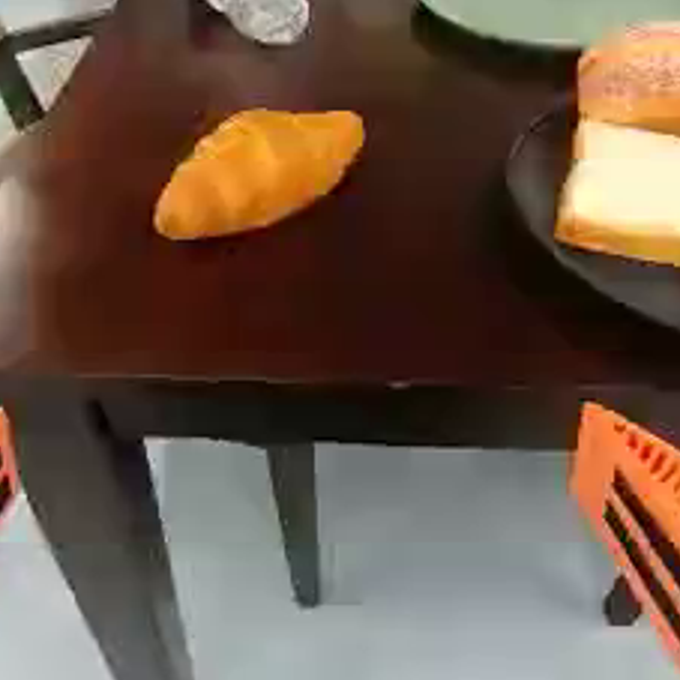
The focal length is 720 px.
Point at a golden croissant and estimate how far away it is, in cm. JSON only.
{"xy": [262, 166], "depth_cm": 37.6}
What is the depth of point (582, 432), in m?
0.179
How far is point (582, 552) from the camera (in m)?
0.977
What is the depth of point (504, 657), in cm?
87.6
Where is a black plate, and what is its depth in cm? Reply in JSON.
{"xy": [663, 292], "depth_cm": 34.3}
